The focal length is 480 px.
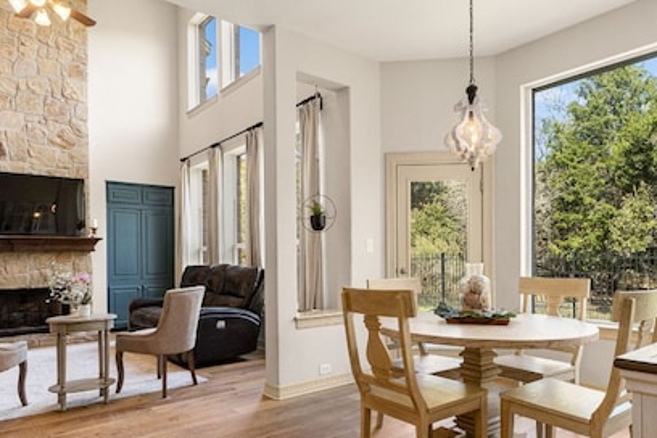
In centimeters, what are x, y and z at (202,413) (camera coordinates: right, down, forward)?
(-93, 143, 346)

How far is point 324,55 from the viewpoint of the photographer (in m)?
4.36

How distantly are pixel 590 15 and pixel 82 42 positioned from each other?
6.91 metres

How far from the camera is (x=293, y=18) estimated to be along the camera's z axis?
3926 mm

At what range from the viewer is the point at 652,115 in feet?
12.1

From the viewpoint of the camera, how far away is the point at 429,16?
3.87m

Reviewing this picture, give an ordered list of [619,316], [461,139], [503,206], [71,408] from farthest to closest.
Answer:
[503,206] → [71,408] → [461,139] → [619,316]

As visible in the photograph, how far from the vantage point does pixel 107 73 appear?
26.2ft

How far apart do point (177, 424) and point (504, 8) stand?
383cm

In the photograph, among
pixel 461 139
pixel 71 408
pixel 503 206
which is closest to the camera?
pixel 461 139

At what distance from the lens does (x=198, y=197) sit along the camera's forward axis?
8309 millimetres

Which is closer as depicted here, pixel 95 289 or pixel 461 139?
pixel 461 139

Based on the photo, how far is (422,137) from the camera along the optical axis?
15.3 feet

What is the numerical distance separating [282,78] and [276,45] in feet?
0.83

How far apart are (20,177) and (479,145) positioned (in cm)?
645

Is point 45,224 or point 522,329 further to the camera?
point 45,224

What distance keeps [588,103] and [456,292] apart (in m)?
1.96

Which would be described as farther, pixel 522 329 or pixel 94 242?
pixel 94 242

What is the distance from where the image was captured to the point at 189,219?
825cm

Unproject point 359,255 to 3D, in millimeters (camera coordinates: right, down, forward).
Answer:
(297, 349, 4465)

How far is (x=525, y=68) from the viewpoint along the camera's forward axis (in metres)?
4.41

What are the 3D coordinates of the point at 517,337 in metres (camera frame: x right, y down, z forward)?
(0.88, 0.55, 2.17)

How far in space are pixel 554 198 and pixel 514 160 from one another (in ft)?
1.63
